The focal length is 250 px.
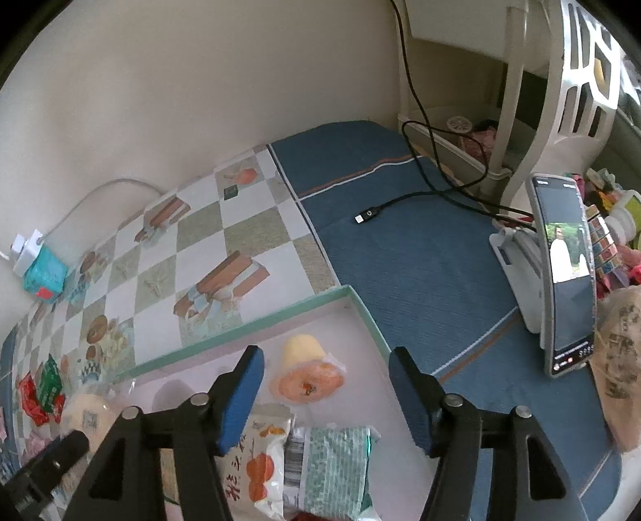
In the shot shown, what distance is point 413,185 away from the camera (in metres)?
0.276

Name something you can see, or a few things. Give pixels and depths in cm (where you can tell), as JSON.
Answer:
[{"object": "blue cloth", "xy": [422, 261], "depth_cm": 21.5}, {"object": "white shelf", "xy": [514, 82]}, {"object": "black cable", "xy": [369, 214]}, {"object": "cake cup", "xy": [305, 370], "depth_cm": 13.9}, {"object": "tray", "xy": [239, 333], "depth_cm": 17.4}, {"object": "stand", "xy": [524, 281], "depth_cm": 17.9}]

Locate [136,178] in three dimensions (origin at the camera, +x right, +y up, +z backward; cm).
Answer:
(-30.0, 14.2, -31.8)

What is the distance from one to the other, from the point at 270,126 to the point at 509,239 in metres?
0.372

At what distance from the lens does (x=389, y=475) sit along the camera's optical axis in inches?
4.62

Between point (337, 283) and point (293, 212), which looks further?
point (293, 212)

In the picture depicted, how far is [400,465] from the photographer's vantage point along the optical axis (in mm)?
120

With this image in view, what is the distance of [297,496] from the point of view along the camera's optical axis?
97 mm

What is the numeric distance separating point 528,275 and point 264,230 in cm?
27.2

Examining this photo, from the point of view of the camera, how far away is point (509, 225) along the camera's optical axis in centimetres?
20.6

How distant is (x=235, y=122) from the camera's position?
33.8 cm

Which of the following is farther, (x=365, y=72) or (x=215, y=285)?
(x=365, y=72)

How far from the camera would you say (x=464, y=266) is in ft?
0.673

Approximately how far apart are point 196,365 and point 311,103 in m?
0.401

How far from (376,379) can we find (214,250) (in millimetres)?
207

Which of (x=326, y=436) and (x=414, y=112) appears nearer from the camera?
(x=326, y=436)

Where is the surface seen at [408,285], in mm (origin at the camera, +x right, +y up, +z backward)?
(74, -20, -203)

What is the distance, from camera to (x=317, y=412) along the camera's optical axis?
0.152m
